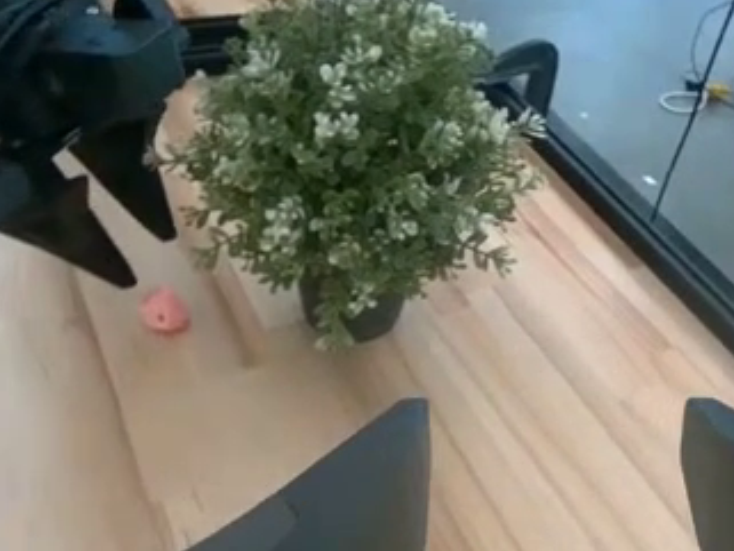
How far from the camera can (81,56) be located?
0.36m

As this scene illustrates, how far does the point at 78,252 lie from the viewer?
16.43 inches

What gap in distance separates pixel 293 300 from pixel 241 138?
17.8 cm

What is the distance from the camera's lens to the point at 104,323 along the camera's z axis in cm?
49.5

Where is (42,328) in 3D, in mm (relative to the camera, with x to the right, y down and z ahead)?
(-194, 33, 491)

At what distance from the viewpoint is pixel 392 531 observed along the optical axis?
3.09 inches

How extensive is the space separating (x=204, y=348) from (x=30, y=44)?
0.20m

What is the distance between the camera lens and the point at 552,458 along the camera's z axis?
1.424 feet

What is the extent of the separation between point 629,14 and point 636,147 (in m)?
1.06

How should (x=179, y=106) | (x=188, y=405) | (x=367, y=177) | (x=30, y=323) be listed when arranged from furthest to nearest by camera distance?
(x=179, y=106)
(x=30, y=323)
(x=188, y=405)
(x=367, y=177)

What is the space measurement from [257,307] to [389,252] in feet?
0.55

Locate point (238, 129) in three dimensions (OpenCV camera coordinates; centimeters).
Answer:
(-5.7, -6.8, 36.1)

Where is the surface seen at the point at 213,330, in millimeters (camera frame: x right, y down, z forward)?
(-95, 35, 496)

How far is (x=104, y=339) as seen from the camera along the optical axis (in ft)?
1.59

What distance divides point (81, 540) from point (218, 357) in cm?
12.9

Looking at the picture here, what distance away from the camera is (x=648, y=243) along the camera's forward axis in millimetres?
574

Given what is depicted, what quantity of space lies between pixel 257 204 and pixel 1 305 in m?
0.21

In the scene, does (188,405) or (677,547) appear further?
(188,405)

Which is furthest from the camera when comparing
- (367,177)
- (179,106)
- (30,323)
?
(179,106)

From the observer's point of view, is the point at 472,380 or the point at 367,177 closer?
the point at 367,177

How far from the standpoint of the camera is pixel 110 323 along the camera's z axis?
0.49 m

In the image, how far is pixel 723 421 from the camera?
0.09 meters

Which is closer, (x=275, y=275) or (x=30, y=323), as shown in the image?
(x=275, y=275)
